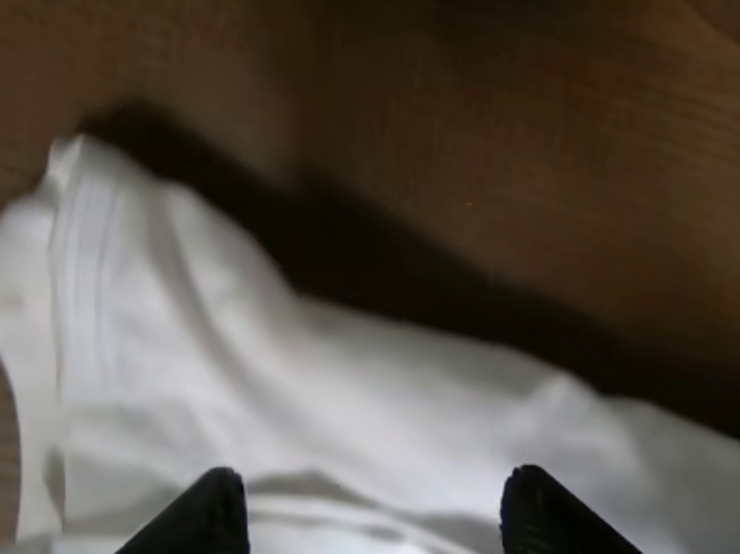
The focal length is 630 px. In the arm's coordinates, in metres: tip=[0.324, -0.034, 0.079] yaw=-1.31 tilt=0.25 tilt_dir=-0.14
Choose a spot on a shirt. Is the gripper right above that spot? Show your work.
Shirt: at (331, 392)
Going straight down, the gripper lands at: (345, 338)
Gap right in the picture ~ -0.004 m
Gap up in the picture ~ -0.015 m
Picture right, in the arm's axes = (cos(yaw), sin(yaw)) = (cos(-1.31), sin(-1.31)) = (0.258, -0.966)
Picture up, in the arm's axes = (-sin(yaw), cos(yaw)) = (0.966, 0.258)
Move = gap right * picture right + gap up * picture up = -0.004 * (0.258, -0.966) + (-0.015) * (0.966, 0.258) = (-0.016, 0.000) m
New position = tip + move = (0.324, -0.034) + (-0.016, 0.000) = (0.308, -0.034) m
Length of the move = sqrt((-0.016)**2 + 0.000**2) = 0.016 m
Lined up (within 0.02 m)? 0.016 < 0.02, so yes
